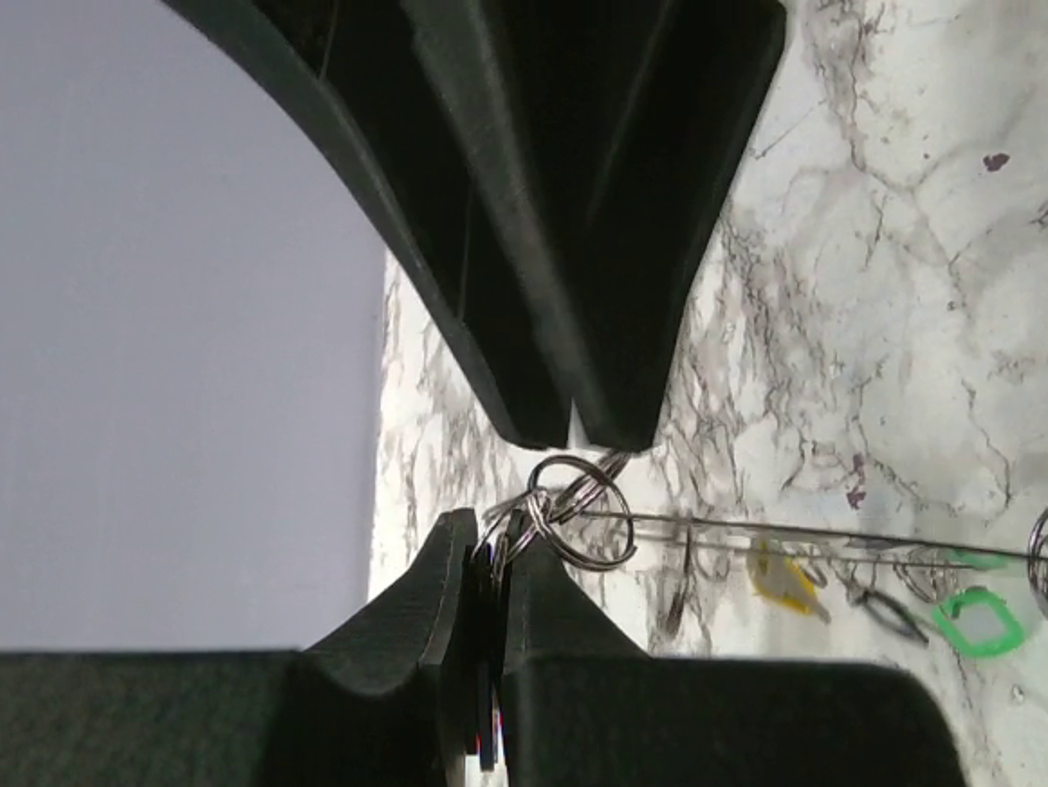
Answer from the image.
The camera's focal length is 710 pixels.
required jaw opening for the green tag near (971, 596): 26 mm
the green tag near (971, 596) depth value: 282 mm
